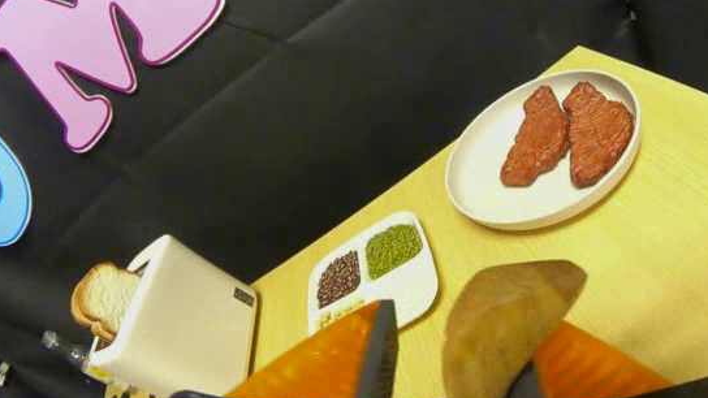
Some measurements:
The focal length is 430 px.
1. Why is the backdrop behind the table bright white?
The backdrop behind the table is actually black, not white.
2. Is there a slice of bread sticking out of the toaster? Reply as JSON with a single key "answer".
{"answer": "yes"}
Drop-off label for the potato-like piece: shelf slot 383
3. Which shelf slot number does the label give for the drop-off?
The label gives shelf slot 383.
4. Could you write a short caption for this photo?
A gripper's view of a light wooden table set with a toaster and plates of food against a black backdrop.
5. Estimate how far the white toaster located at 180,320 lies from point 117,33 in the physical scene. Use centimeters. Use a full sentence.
Between point 117,33 and the white toaster located at 180,320, the distance is 44.1 cm.
